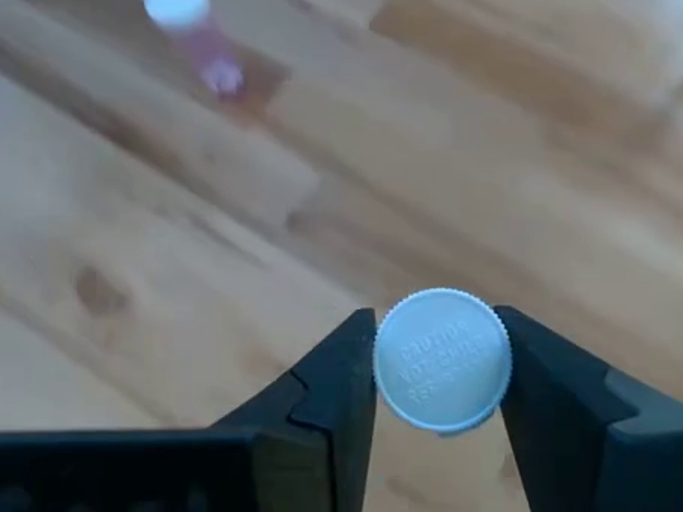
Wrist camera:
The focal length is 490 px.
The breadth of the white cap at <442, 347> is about 2.6 cm.
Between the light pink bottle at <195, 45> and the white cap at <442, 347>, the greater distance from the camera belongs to the light pink bottle.
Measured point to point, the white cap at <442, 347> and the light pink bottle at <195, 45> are 20.5 cm apart.
